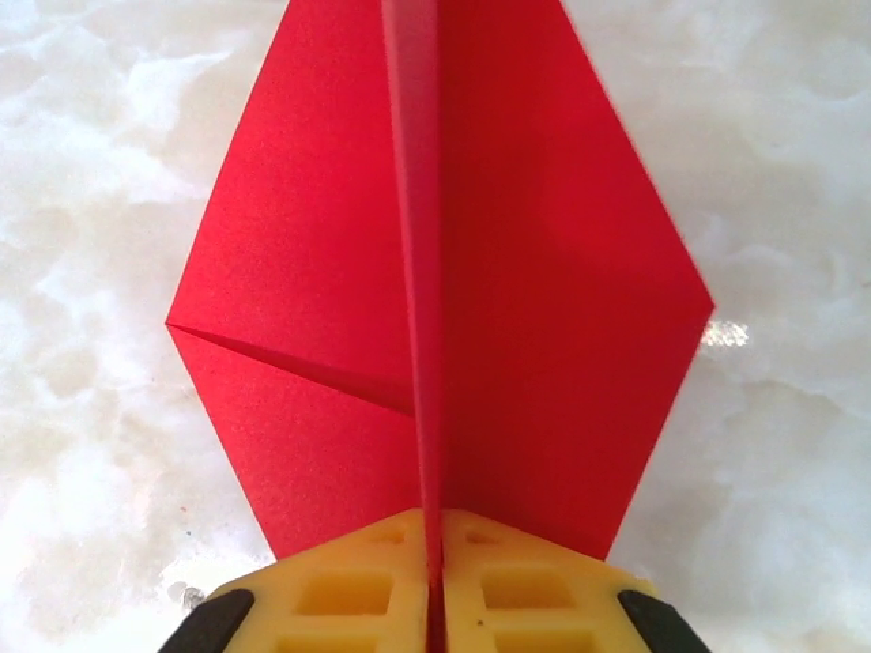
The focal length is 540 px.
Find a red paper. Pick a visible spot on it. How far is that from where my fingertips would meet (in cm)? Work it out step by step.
Where the fingertips would meet: at (439, 534), depth ~ 9.3 cm
Red paper: at (470, 265), depth ~ 10.1 cm
Forward = object depth - fingertip depth = 10.1 - 9.3 = 0.8 cm
Right of the fingertips ~ 0.6 cm
Down from the fingertips ~ -4.8 cm
Straight-line distance = sqrt(forward**2 + right**2 + down**2) = sqrt(0.8**2 + 0.6**2 + (-4.8)**2) = 4.9 cm
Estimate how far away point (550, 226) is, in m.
0.10
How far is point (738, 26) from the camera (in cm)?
9.8
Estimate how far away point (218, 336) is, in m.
0.11
